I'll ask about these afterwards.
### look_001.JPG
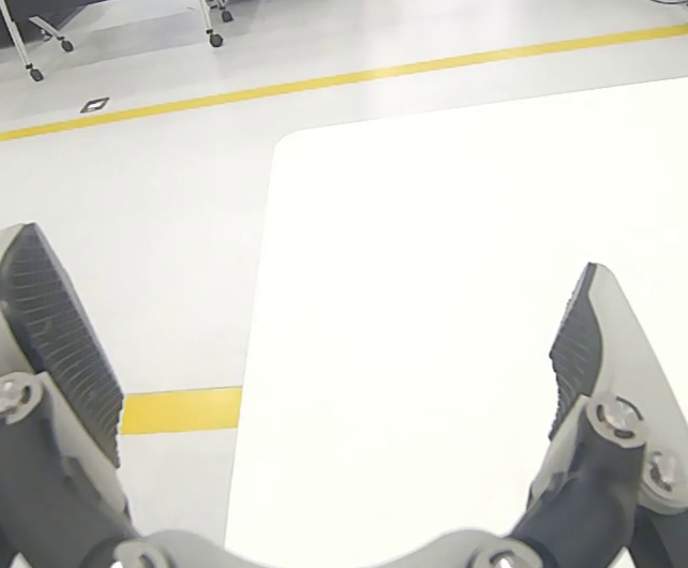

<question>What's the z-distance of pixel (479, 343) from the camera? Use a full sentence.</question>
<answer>In this image, the depth of pixel (479, 343) is roughly 33.5 cm.</answer>
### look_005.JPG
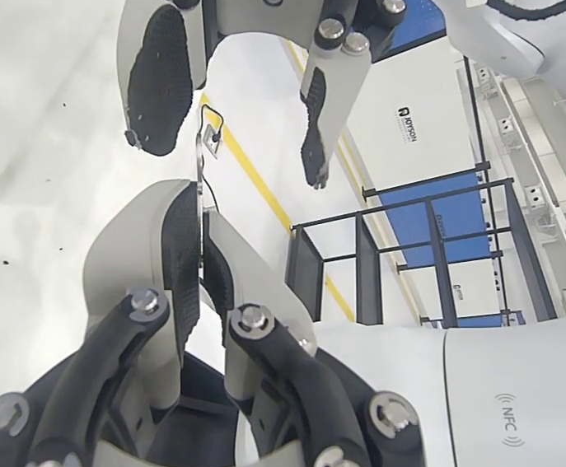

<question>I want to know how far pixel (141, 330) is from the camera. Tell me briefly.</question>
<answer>Pixel (141, 330) lies at roughly 7.8 cm from the camera.</answer>
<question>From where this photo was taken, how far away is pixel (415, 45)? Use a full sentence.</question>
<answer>The estimated depth of pixel (415, 45) from the camera is 339.6 cm.</answer>
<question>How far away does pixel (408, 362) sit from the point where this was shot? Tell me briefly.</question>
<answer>The depth of pixel (408, 362) is 38.2 cm.</answer>
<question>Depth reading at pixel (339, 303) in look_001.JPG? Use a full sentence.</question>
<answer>Measured from the camera, pixel (339, 303) in look_001.JPG is 37.4 cm away.</answer>
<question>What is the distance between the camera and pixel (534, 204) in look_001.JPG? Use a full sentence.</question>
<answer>Seen from the camera, pixel (534, 204) in look_001.JPG lies at a depth of 40.6 cm.</answer>
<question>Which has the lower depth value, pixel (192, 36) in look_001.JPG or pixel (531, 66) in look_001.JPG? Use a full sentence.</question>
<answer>For pixel (192, 36) in look_001.JPG versus pixel (531, 66) in look_001.JPG, closer to the camera is pixel (531, 66) in look_001.JPG.</answer>
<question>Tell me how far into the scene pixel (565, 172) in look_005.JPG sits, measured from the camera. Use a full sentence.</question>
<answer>Along the camera's viewing axis, pixel (565, 172) in look_005.JPG is 515.4 cm out.</answer>
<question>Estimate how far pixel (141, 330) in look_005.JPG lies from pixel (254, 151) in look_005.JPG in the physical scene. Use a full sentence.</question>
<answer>The real-world distance between pixel (254, 151) in look_005.JPG and pixel (141, 330) in look_005.JPG is approximately 225.8 cm.</answer>
